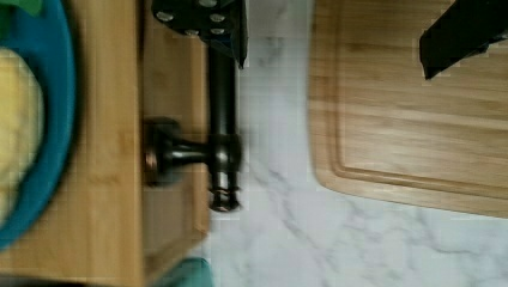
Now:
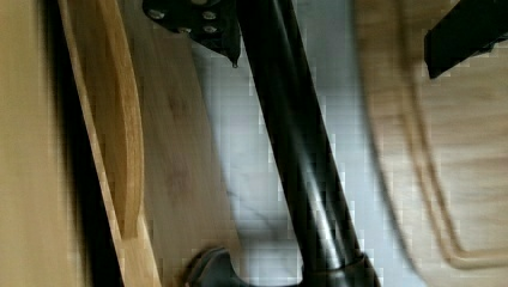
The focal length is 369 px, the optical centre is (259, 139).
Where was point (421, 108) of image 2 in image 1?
[337, 77]
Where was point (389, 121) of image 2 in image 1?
[318, 81]
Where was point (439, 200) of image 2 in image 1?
[335, 133]
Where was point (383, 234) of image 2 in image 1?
[303, 151]
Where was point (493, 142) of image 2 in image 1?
[373, 105]
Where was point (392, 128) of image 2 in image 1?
[318, 86]
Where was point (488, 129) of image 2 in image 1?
[373, 97]
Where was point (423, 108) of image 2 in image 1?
[339, 77]
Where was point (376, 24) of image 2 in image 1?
[323, 20]
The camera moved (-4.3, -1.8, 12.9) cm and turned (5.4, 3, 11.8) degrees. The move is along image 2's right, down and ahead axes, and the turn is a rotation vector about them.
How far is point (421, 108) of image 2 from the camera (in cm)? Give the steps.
Match in image 1: (337, 77)
Lens distortion: small
With the camera's turn undone = (337, 77) rotated by (-5.4, -3, -11.8) degrees = (306, 100)
Parallax in x = 306 - 421 = -115 px
Pixels from centre = 306 - 259 = 47 px
Depth = (focal length * move right - pixels from centre * move ahead) / parallax = (369 * (-4.3) - 47 * 12.9) / (-115) = (-1586.7 - 606.3) / (-115) = -2193 / (-115) = 19.1 cm
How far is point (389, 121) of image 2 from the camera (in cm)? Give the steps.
Match in image 1: (318, 81)
Lens distortion: small
With the camera's turn undone = (318, 81) rotated by (-5.4, -3, -11.8) degrees = (289, 108)
Parallax in x = 289 - 389 = -100 px
Pixels from centre = 289 - 259 = 30 px
Depth = (focal length * move right - pixels from centre * move ahead) / parallax = (369 * (-4.3) - 30 * 12.9) / (-100) = (-1586.7 - 387) / (-100) = -1973.7 / (-100) = 19.7 cm
